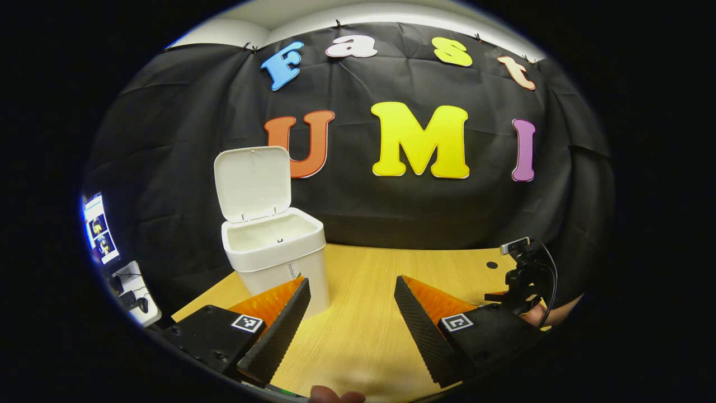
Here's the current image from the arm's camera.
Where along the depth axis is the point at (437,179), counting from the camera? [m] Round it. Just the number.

0.58

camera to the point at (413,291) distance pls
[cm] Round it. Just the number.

11

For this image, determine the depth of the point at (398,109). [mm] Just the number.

521

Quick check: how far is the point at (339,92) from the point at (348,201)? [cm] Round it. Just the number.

48

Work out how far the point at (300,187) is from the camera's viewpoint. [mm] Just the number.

673

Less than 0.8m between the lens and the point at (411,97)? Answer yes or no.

yes

